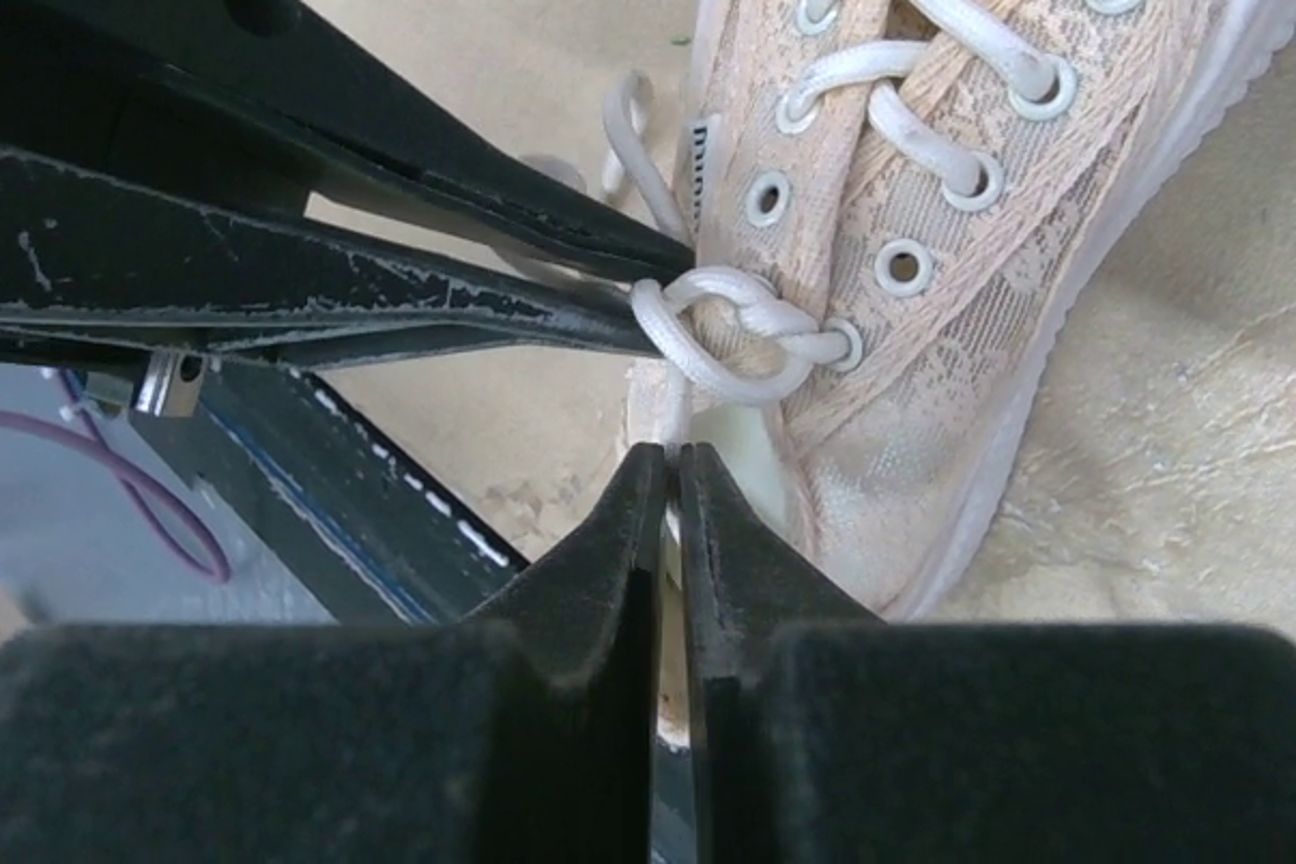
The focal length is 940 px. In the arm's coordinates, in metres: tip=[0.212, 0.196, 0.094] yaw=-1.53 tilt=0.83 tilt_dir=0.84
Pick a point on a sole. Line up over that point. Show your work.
Sole: at (1249, 35)
Where the gripper would land: (906, 325)
Gap right in the image ~ 0.064 m
Gap up in the image ~ 0.064 m
Image right, in the arm's axes = (cos(yaw), sin(yaw)) = (cos(-1.53), sin(-1.53)) = (0.041, -0.999)
Image up, in the arm's axes = (-sin(yaw), cos(yaw)) = (0.999, 0.041)
Move = gap right * image right + gap up * image up = 0.064 * (0.041, -0.999) + 0.064 * (0.999, 0.041) = (0.067, -0.061) m
Target = tip + move = (0.212, 0.196) + (0.067, -0.061) = (0.279, 0.135) m
Distance to move = sqrt(0.067**2 + (-0.061)**2) = 0.091 m
Lined up already (within 0.02 m)? 0.091 >= 0.02, so no
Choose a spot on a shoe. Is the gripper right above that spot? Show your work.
Shoe: at (1002, 3)
Where the gripper would land: (906, 325)
Gap right in the image ~ 0.035 m
Gap up in the image ~ 0.069 m
Image right, in the arm's axes = (cos(yaw), sin(yaw)) = (cos(-1.53), sin(-1.53)) = (0.041, -0.999)
Image up, in the arm's axes = (-sin(yaw), cos(yaw)) = (0.999, 0.041)
Move = gap right * image right + gap up * image up = 0.035 * (0.041, -0.999) + 0.069 * (0.999, 0.041) = (0.070, -0.032) m
Target = tip + move = (0.212, 0.196) + (0.070, -0.032) = (0.282, 0.164) m
Distance to move = sqrt(0.070**2 + (-0.032)**2) = 0.077 m
Lined up (within 0.02 m)? 0.077 >= 0.02, so no
